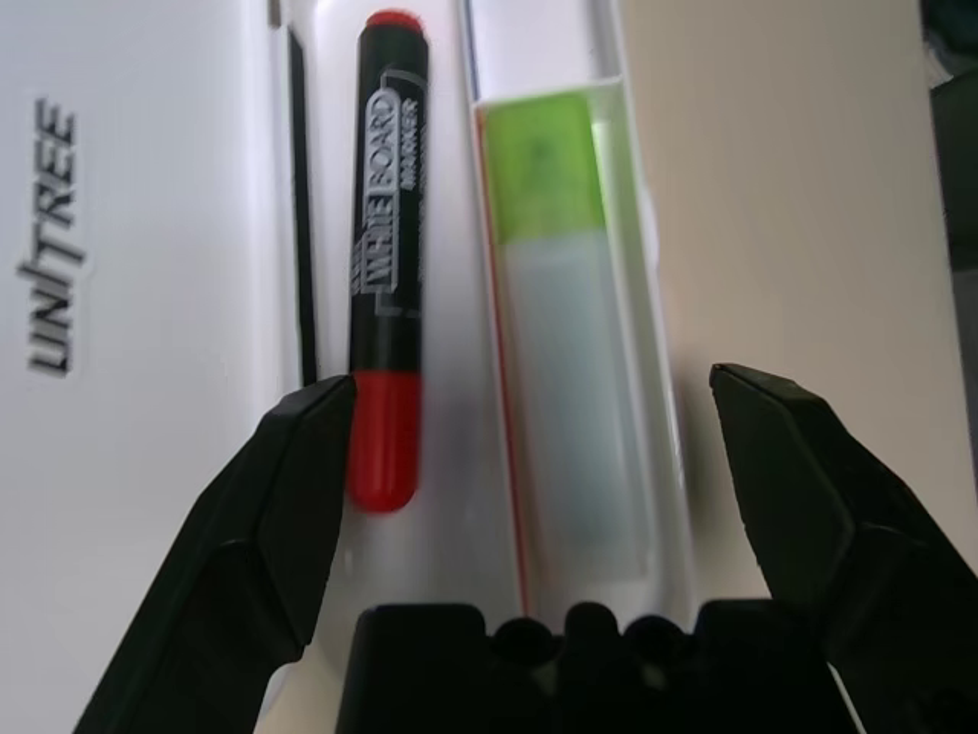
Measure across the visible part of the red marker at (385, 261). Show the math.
Actual span ≈ 1.7 cm
Edge pixels: (350, 260), (420, 262)
Span in the image = √((420 - 350)² + (262 - 260)²) = 70 px
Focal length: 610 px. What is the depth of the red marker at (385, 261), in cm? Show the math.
Distance = focal length × actual span / span in the image = 610 × 1.7 / 70 = 14.8 cm
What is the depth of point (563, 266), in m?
0.141
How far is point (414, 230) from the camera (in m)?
0.145
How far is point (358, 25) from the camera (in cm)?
16.3
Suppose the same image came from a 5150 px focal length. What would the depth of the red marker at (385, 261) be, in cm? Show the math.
Distance = focal length × actual span / span in the image = 5150 × 1.7 / 70 = 125.1 cm
